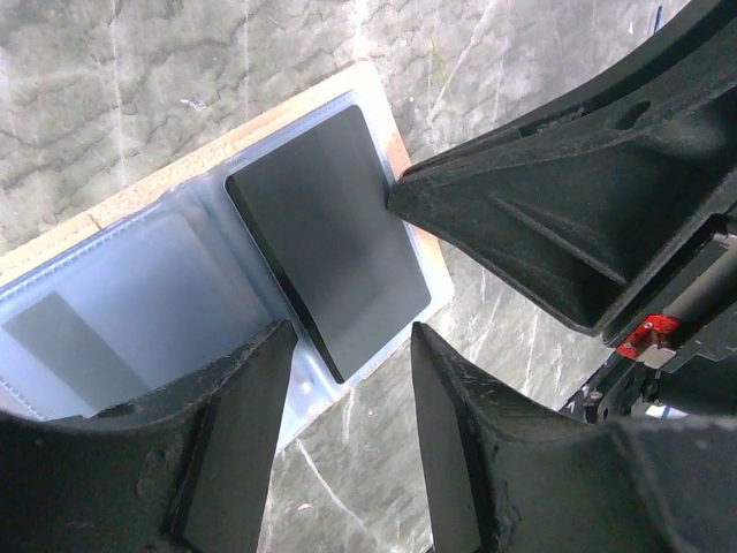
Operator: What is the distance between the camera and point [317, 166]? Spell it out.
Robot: One hundred forty-eight millimetres.
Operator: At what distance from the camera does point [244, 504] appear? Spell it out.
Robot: One hundred two millimetres.
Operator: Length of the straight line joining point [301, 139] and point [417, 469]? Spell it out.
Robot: One hundred sixty-six millimetres.
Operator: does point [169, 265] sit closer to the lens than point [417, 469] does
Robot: Yes.
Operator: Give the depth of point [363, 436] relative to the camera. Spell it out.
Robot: One hundred ninety-four millimetres.
